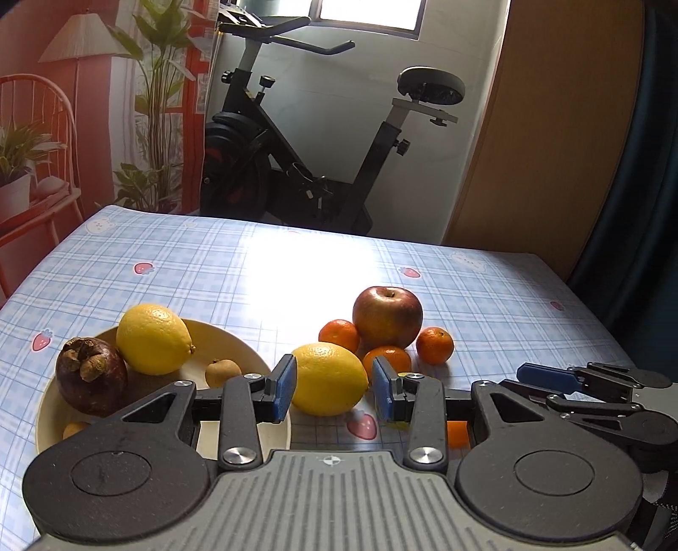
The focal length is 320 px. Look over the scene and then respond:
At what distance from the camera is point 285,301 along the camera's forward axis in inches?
13.33

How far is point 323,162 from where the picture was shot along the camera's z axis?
1.27m

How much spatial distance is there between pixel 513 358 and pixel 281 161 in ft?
3.19

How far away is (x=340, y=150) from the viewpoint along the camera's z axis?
1.23 metres

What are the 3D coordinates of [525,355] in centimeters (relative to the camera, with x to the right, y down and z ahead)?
(23.4, 8.4, 32.2)

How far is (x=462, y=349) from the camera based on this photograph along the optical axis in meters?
0.32

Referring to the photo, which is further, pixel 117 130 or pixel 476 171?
pixel 117 130

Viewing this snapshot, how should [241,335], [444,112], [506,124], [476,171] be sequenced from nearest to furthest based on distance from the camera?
[241,335] → [506,124] → [476,171] → [444,112]

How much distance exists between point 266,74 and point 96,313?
1288mm

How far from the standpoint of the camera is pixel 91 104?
0.52 m

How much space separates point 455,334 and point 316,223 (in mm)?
833

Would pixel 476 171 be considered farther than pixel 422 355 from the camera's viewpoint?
Yes

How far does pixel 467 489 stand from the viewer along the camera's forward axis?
1.83 inches

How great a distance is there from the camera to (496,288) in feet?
1.44

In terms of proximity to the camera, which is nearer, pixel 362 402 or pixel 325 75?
pixel 362 402

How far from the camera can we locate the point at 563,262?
574mm

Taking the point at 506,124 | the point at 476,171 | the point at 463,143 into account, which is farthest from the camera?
the point at 463,143

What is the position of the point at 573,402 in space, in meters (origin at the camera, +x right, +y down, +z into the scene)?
(0.149, 0.072, 0.142)

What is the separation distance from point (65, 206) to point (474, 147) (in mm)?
977

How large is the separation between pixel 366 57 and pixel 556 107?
0.82 meters

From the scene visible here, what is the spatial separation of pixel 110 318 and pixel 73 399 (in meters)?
0.13

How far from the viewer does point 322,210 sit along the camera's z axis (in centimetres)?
101.4

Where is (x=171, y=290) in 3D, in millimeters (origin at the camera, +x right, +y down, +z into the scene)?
(-176, 5, 319)
